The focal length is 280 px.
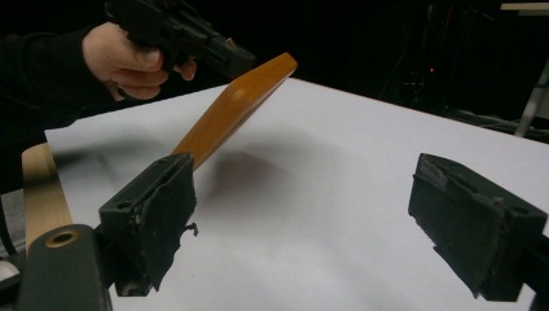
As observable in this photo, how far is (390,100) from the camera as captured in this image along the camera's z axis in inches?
63.72

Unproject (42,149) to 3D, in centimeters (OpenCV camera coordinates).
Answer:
(-34.3, -0.8, 41.3)

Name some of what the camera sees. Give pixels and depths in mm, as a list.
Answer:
- tilted wooden board [227,110]: 186 mm

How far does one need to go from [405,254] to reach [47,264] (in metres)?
0.23

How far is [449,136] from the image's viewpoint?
1.294 feet

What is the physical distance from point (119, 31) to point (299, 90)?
0.40 metres

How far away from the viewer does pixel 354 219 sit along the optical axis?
0.854 feet

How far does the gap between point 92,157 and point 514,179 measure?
0.52 metres

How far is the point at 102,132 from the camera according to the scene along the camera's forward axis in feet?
1.50

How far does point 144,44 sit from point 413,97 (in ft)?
6.27

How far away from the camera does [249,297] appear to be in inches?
7.81

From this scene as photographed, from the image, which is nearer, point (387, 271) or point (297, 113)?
point (387, 271)

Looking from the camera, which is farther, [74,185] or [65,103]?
[74,185]

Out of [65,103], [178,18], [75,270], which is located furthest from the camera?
[65,103]

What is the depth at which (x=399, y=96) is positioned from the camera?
1605mm

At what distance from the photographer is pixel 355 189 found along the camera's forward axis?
299 mm

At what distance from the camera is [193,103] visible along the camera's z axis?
564 mm

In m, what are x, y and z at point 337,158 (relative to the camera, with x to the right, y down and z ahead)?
(0.080, 0.005, 0.356)
